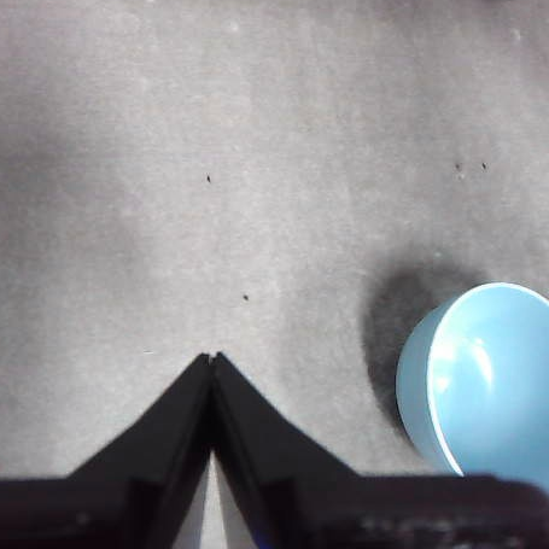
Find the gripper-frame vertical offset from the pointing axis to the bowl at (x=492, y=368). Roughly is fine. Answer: 12 centimetres down
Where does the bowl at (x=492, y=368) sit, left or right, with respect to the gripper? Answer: Right
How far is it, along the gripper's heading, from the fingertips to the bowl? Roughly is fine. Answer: Approximately 19 centimetres
